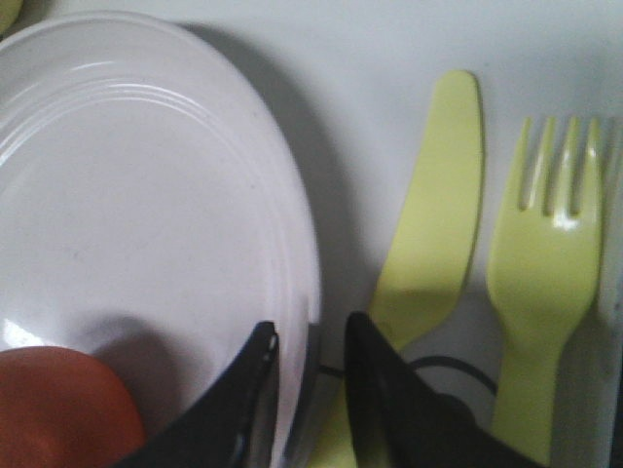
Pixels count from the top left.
what is distance of the yellow-green knife at (433, 215) to the camera
=> about 13.5 cm
Distance from camera to the orange at (58, 410): does it exceed 7.3 cm?
=> yes
Compute the depth of the spot at pixel (165, 265) in camera coordinates.
=> about 16.9 cm
So how far away from us is the spot at pixel (451, 110) in this picture?
=> about 13.7 cm
Would the spot at pixel (215, 213) be farther from the viewpoint than the spot at pixel (600, 417)?
=> yes
What depth does the camera see the spot at pixel (396, 186) at?
=> about 14.4 cm
Of the spot at pixel (297, 109) and the spot at pixel (261, 409), which is a longer way from the camera?
=> the spot at pixel (297, 109)
